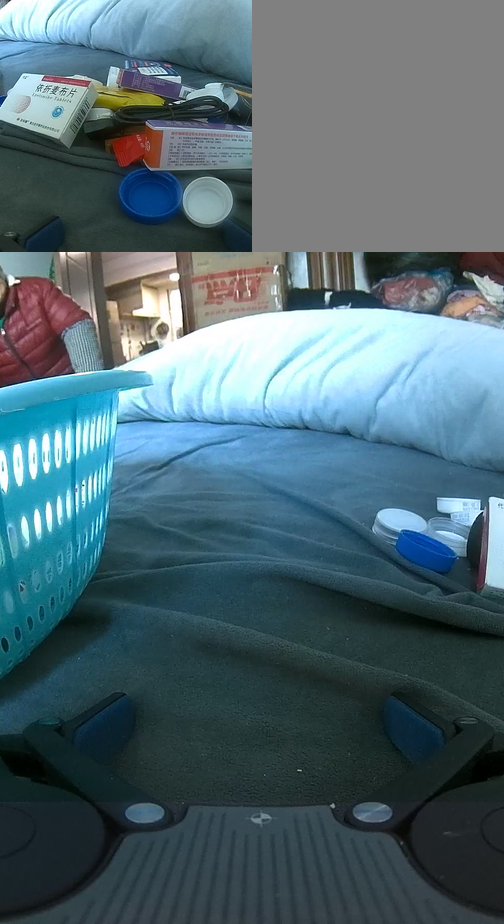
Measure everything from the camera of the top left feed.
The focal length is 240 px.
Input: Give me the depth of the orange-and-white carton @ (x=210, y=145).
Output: 15.8 cm
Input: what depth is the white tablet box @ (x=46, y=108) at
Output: 20.9 cm
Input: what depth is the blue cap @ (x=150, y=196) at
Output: 14.8 cm
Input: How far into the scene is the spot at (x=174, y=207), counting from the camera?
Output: 13.4 cm
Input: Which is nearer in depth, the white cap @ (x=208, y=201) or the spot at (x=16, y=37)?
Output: The white cap @ (x=208, y=201)
